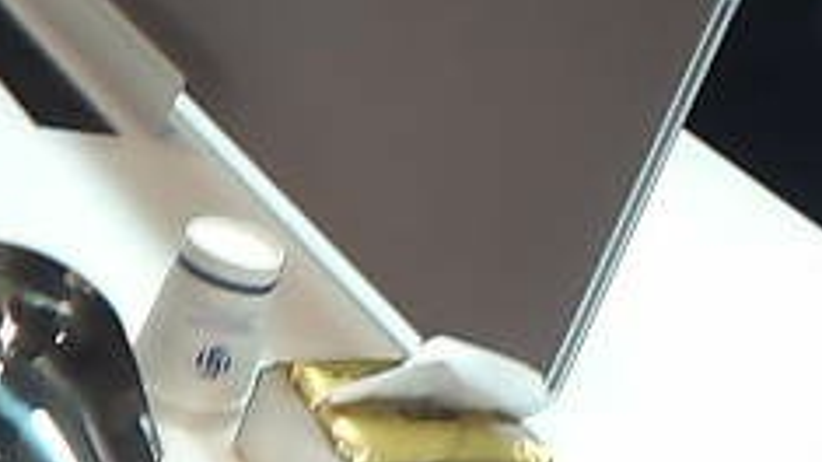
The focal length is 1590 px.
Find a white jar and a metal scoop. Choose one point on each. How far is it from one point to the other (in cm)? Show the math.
White jar: at (197, 337), depth ≈ 84.0 cm
Metal scoop: at (12, 362), depth ≈ 78.5 cm
Difference in the image plane ≈ 8.0 cm
Depth difference = 84.0 - 78.5 = 5.5 cm
Straight-line distance = √(difference in the image plane² + depth difference²) = √(8.0² + 5.5²) = 9.7 cm
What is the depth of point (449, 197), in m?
0.986
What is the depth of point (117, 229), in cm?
103.0
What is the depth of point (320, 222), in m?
1.091
